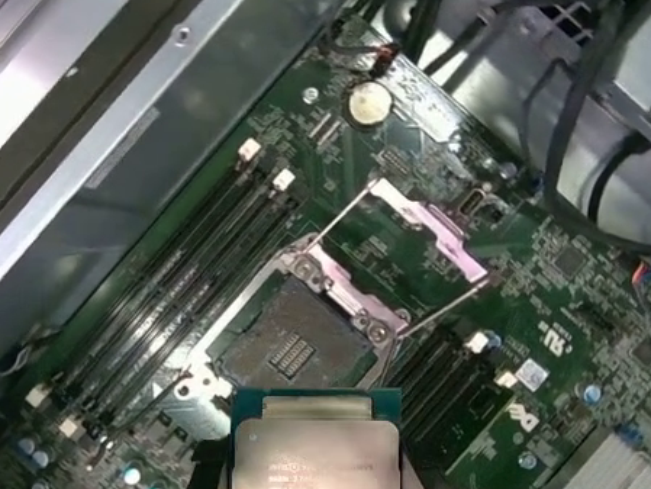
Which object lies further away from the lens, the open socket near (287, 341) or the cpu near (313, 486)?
the open socket
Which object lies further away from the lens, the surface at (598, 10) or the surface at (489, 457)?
the surface at (489, 457)
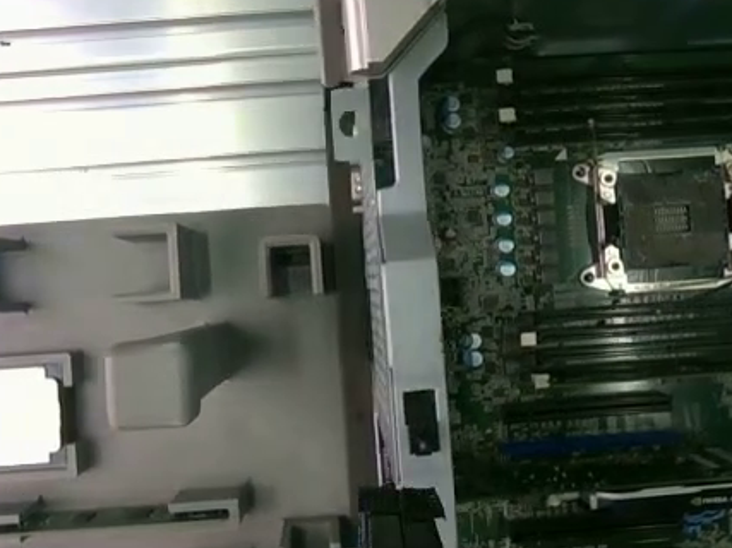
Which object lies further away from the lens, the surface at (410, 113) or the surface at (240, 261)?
the surface at (240, 261)
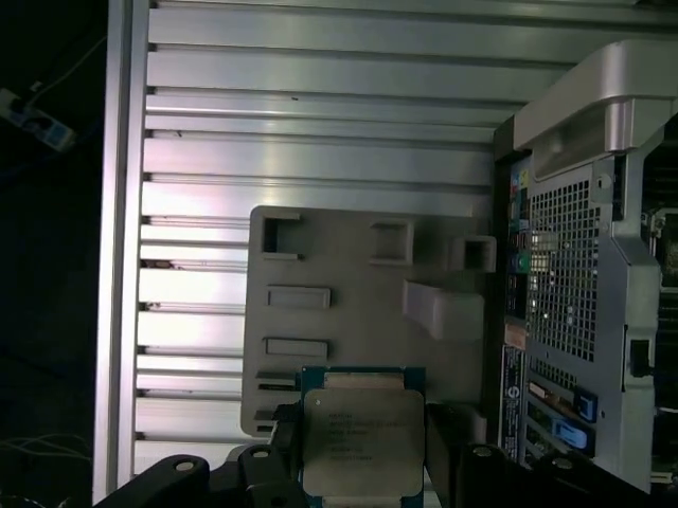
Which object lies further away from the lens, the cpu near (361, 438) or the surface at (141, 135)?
the surface at (141, 135)
